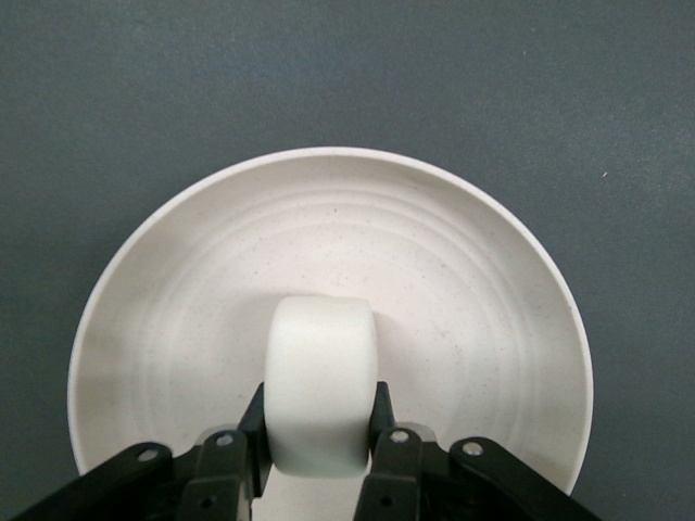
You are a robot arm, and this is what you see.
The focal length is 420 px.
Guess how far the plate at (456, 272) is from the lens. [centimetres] roughly 17.2 centimetres
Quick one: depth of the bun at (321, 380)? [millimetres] roughly 135 millimetres
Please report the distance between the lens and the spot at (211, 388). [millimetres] roughly 177 millimetres
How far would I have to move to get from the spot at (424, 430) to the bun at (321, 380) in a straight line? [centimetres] roughly 4.7 centimetres
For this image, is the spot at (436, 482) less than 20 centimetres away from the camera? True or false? true
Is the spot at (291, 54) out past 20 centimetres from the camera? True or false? false
